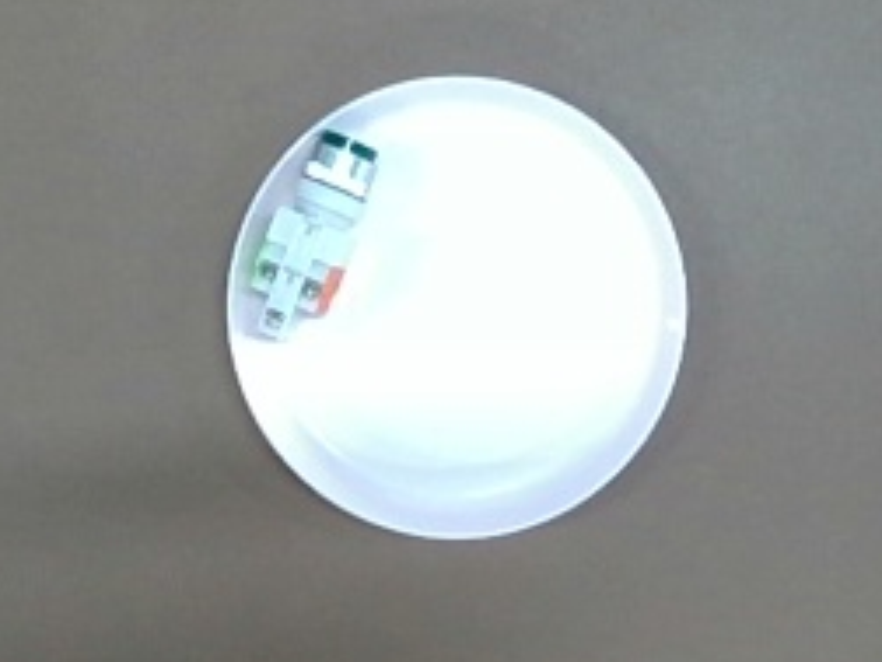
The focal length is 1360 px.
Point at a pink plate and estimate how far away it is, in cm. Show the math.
Position in the image: (460, 302)
Edges: (456, 78), (456, 537)
Size in pixels = 537 - 78 = 459 px
Physical size: about 18.4 cm
Depth = focal length * physical size / size in pixels = 1360 * 18.4 / 459 = 54.5 cm
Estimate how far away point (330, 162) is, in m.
0.523
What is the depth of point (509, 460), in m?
0.569
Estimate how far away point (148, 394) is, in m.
0.571
